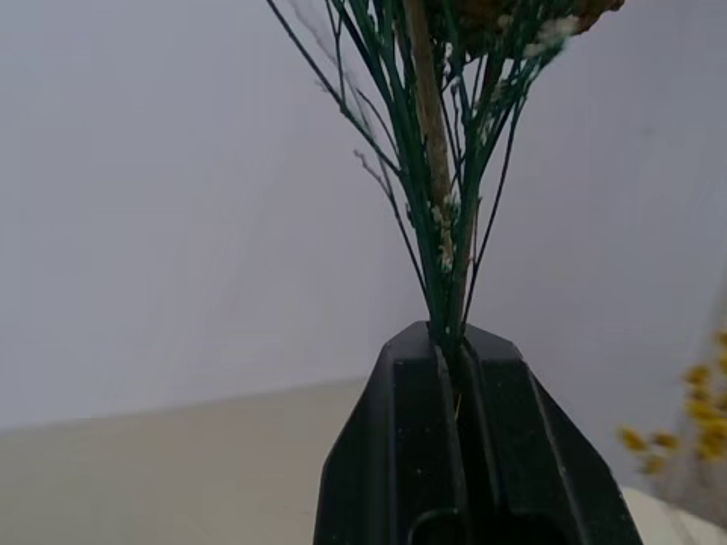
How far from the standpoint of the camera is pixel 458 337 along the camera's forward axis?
90 mm

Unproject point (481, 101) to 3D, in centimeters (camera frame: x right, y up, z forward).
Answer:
(1.8, 2.5, 8.9)

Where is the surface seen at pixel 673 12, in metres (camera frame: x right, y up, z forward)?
(0.448, 0.377, 0.858)

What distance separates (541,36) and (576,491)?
0.07 m

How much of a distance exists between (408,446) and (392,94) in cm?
5.8

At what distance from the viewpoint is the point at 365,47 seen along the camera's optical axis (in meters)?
0.10

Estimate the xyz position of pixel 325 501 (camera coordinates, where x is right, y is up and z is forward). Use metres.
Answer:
(-0.004, -0.025, 0.064)

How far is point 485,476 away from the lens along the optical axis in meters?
0.06

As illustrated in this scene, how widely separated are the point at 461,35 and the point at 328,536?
0.255ft

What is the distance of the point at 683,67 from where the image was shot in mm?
876

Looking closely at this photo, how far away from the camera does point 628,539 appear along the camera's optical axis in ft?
0.20

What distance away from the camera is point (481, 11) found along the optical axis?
95 mm

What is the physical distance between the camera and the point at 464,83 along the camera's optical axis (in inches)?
3.79

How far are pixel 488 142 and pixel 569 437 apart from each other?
0.04 metres

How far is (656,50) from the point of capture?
86.4 cm

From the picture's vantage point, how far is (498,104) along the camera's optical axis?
91mm
